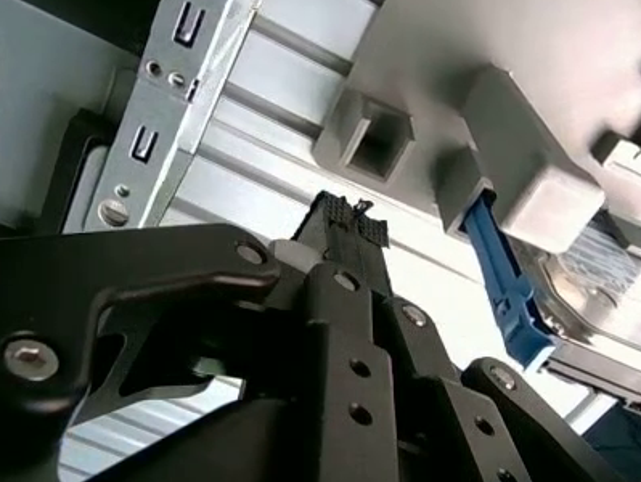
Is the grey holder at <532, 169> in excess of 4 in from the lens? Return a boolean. True
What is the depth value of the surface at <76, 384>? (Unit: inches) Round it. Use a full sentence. Looking through the camera, the surface at <76, 384> is about 3 in away.
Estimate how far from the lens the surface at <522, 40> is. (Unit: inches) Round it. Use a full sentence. The distance between the lens and the surface at <522, 40> is 13 in.
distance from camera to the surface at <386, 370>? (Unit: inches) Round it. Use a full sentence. In this image, the depth of the surface at <386, 370> is roughly 4 in.
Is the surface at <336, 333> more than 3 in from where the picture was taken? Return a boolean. True
